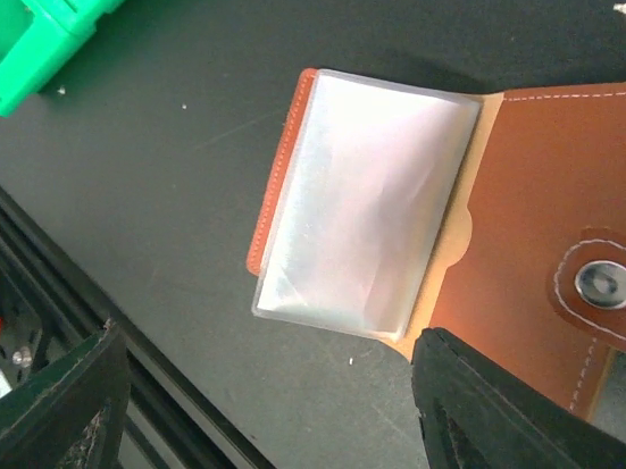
The distance from the camera to the brown card holder seen at (543,167) is 125 millimeters.
The side-to-side move that centers the gripper on the brown card holder seen at (543,167) is 77 millimeters to the right.
In the wrist camera image, pointing straight at the brown card holder seen at (543,167) requires the gripper to move up.
